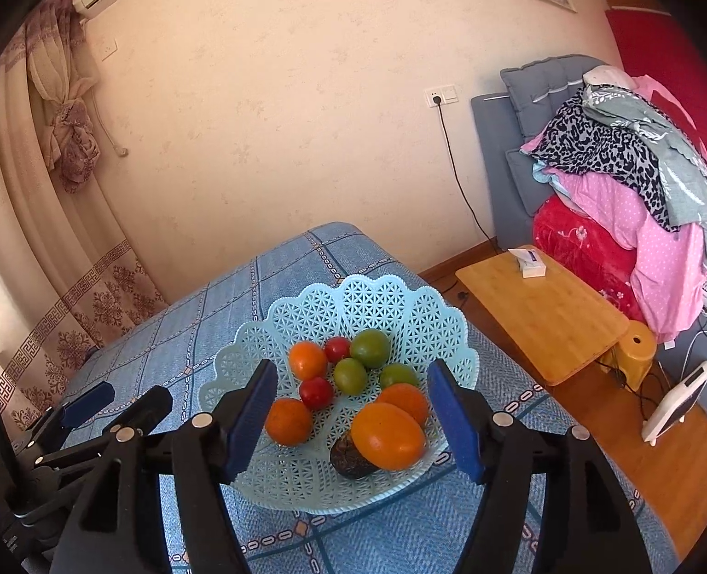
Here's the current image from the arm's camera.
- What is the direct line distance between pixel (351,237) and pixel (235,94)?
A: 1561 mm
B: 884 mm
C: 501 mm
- B
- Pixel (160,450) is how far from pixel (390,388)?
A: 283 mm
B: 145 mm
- B
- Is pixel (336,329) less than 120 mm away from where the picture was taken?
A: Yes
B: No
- B
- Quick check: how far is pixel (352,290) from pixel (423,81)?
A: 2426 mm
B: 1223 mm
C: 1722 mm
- B
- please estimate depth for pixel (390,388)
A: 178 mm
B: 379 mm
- A
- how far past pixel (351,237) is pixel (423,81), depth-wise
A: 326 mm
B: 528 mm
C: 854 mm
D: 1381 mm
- B
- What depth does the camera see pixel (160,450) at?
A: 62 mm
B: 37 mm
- A
